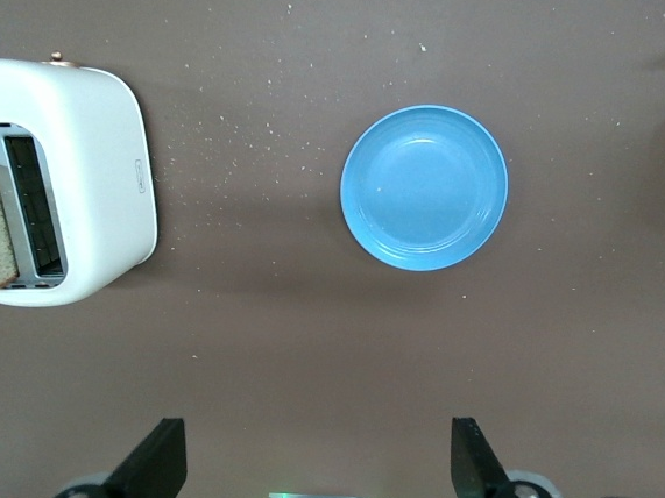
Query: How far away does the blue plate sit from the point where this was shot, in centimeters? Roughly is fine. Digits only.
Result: 55
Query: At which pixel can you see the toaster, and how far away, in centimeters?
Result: 89,170, 42 cm
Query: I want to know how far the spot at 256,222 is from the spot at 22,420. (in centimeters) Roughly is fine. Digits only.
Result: 47
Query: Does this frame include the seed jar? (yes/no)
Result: No.
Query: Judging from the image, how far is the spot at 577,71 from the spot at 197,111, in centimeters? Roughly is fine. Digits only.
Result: 44
